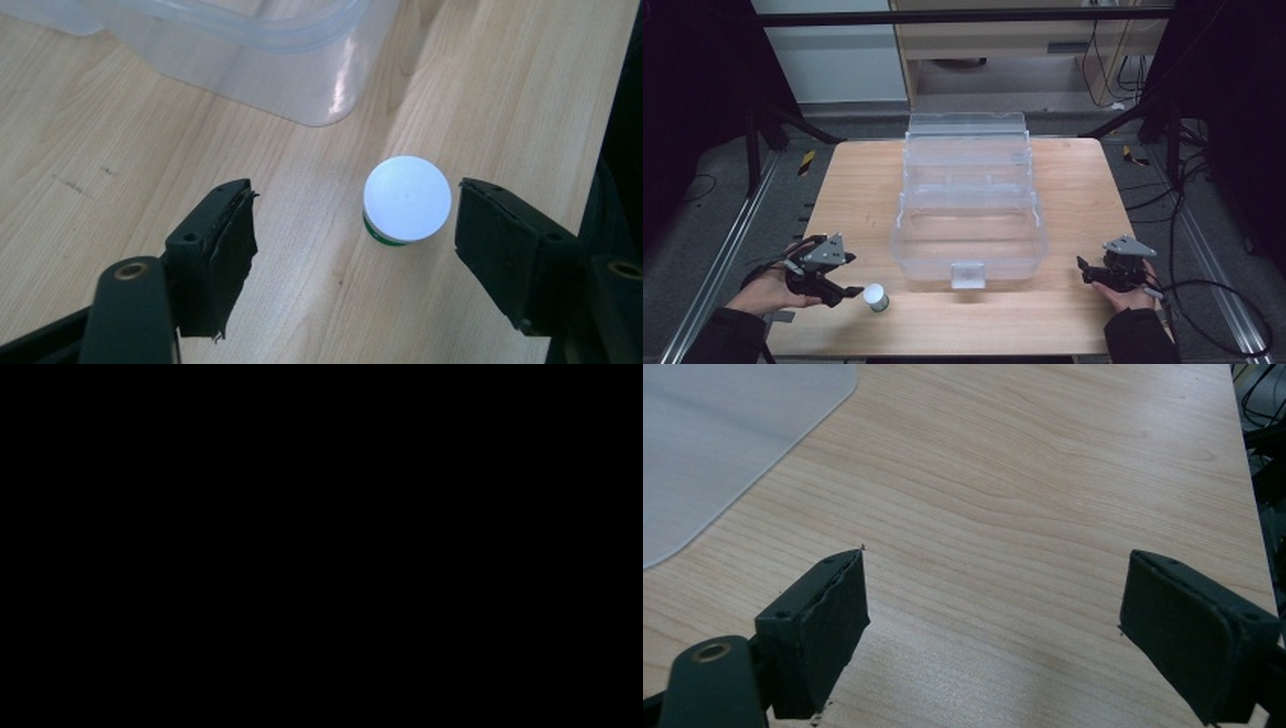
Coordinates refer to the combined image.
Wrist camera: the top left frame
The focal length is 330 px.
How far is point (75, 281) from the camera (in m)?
0.22
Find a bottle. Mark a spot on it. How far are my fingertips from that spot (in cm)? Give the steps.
Where the fingertips would meet: pixel (350, 204), depth ≈ 11.4 cm
Bottle: pixel (407, 201), depth ≈ 15.2 cm
Forward = object depth − fingertip depth = 15.2 − 11.4 = 3.8 cm
Right of the fingertips ≈ 3.0 cm
Down from the fingertips ≈ 0.1 cm
Straight-line distance = √(forward² + right² + down²) = √(3.8² + 3.0² + 0.1²) = 4.8 cm
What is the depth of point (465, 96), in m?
0.22
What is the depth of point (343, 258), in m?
0.20
